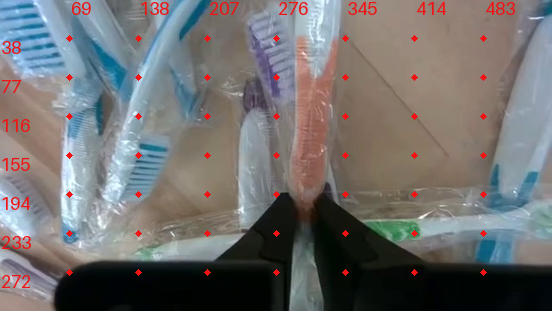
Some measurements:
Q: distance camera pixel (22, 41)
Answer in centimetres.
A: ~8.2 cm.
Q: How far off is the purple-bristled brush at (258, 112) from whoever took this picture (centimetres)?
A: ~10.1 cm.
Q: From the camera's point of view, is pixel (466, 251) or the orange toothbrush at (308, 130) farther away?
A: Pixel (466, 251).
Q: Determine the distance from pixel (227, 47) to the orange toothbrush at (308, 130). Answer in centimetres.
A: ~4.3 cm.
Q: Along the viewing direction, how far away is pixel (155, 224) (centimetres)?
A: ~13.1 cm.
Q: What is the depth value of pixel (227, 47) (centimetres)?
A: ~10.0 cm.
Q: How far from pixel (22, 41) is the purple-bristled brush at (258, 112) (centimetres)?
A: ~7.3 cm.
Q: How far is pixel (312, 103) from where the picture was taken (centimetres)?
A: ~8.8 cm.
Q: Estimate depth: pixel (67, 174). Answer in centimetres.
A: ~11.8 cm.
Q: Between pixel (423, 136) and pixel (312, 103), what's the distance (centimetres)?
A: ~4.6 cm.
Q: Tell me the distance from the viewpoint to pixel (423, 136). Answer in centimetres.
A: ~10.3 cm.
